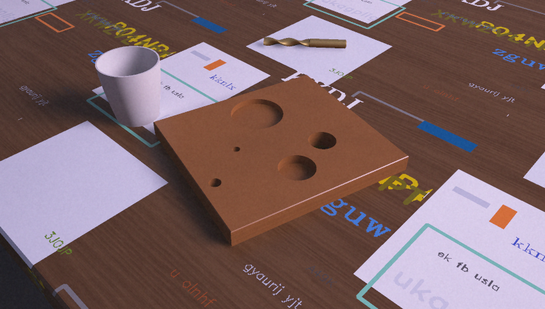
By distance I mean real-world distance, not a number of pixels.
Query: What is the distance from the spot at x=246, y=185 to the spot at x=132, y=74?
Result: 0.151 m.
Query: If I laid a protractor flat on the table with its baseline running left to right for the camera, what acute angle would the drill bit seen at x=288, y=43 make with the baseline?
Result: 3 deg.
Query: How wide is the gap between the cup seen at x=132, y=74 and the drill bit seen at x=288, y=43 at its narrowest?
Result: 0.135 m.
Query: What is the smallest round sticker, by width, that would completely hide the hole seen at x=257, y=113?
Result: 0.040 m.
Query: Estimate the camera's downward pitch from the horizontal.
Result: 40 deg.
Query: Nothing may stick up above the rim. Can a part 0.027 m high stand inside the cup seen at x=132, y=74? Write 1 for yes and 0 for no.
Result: 1
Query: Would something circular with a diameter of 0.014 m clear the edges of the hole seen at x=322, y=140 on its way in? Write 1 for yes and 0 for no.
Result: 1
